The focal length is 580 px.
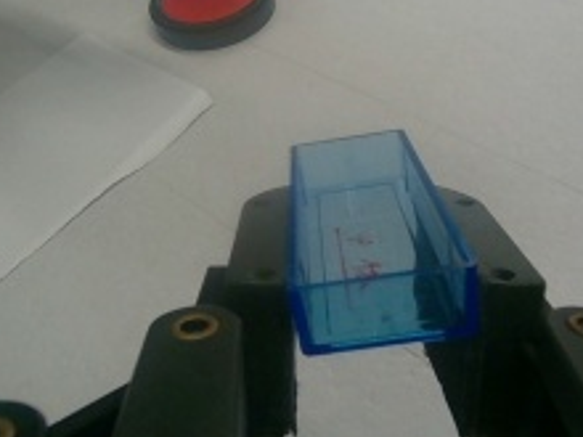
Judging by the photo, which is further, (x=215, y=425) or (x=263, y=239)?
(x=263, y=239)

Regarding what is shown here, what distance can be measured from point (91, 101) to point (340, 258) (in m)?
0.243

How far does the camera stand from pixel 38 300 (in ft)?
0.747

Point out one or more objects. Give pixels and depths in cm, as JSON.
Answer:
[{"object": "cap", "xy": [380, 242], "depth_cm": 8.7}]

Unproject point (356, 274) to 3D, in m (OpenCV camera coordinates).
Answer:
(0.009, 0.008, 0.081)

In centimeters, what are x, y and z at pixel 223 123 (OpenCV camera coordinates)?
(-3.1, -4.5, 26.9)

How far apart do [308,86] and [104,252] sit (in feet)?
0.395

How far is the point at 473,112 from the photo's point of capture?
0.817ft

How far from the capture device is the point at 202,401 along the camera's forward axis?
6.0 cm

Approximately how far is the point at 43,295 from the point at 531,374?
0.200 meters

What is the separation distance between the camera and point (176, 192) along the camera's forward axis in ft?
0.816

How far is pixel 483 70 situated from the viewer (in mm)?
263

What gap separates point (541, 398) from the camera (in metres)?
0.071

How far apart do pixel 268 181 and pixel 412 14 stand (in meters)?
0.126

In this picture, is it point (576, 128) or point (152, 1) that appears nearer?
point (576, 128)

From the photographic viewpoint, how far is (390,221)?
0.302 ft

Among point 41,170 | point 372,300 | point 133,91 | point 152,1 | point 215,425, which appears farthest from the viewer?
point 152,1

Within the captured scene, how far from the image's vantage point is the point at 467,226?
0.090m
